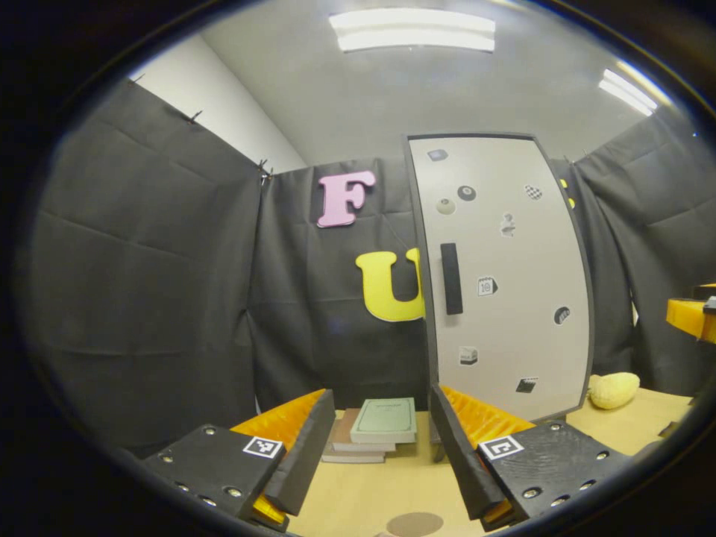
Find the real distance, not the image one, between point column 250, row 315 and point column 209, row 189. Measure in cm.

70.3

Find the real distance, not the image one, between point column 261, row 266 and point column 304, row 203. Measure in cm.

41.2

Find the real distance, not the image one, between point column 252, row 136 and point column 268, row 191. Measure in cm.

106.6

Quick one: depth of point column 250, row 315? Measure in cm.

102.2

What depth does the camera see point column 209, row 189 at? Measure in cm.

91.5

